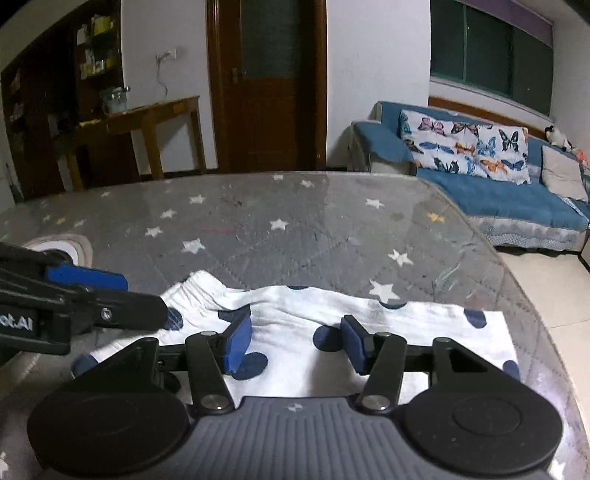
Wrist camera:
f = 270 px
- Is the separation between the door located at [266, 85] and the camera under 4 metres? Answer yes or no.
= yes
- depth from camera for pixel [93, 178]
Report lengths in m. Roughly is fine. Digits only.
= 2.1
- Checking: how far is the door located at [266, 85] from the wooden side table located at [148, 122] in m? Roughly is fine. Digits only.
= 1.1
- Is it the wooden side table located at [148, 122] or the grey star-patterned table cover located at [258, 229] that's closer to the camera?
= grey star-patterned table cover
- Any idea how far the grey star-patterned table cover located at [258, 229] is from pixel [93, 178] in m? Roughly is fine. Digits only.
= 2.8
- So how far away from us is pixel [524, 217] in this picture in m? Roughly is fine. Digits only.
= 1.2
